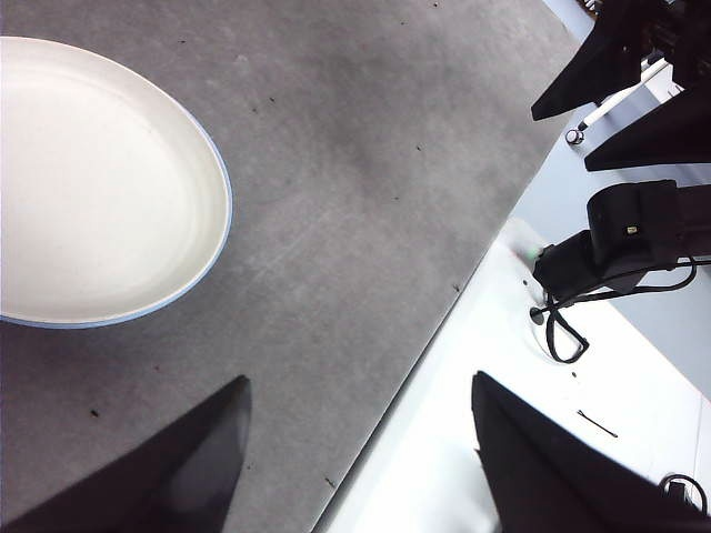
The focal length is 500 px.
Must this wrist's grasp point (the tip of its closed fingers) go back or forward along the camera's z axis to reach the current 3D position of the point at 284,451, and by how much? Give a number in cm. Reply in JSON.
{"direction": "forward", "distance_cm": 22.0}

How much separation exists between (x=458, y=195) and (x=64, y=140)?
0.365 m

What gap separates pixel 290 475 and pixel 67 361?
15.6 centimetres

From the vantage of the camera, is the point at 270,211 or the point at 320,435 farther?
the point at 270,211

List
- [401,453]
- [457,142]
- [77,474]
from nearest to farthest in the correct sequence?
1. [77,474]
2. [401,453]
3. [457,142]

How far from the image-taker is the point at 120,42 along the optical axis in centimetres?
40.3

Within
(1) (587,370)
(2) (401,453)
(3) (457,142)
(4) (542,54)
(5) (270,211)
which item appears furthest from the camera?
(4) (542,54)

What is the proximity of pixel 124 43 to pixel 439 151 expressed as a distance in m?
0.318

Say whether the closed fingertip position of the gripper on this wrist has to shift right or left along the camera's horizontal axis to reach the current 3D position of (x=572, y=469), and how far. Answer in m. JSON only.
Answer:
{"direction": "right", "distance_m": 0.031}

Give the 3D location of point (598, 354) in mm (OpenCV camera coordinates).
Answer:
(256, 96, 554)

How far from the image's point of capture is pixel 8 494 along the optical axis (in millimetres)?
262

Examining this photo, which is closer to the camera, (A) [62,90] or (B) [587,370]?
(A) [62,90]

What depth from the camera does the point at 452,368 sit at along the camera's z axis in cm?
44.6

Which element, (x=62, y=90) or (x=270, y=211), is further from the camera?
(x=270, y=211)

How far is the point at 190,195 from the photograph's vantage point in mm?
361

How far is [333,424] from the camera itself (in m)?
0.368

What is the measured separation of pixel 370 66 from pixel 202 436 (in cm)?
52.9

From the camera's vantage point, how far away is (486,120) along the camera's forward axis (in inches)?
24.74

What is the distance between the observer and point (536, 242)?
580 millimetres

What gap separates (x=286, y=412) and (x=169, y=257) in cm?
13.4

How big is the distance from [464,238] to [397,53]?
0.238 m

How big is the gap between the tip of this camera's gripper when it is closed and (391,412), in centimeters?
28.9

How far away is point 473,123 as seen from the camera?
61.1 centimetres

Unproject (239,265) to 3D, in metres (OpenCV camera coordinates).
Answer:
(-0.094, -0.001, 0.380)

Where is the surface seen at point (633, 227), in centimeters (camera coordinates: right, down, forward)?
(24.3, -3.6, 45.7)

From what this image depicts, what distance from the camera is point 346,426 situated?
14.65 inches

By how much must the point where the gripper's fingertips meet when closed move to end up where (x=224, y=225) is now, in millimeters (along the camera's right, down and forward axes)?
(-91, -56, 203)
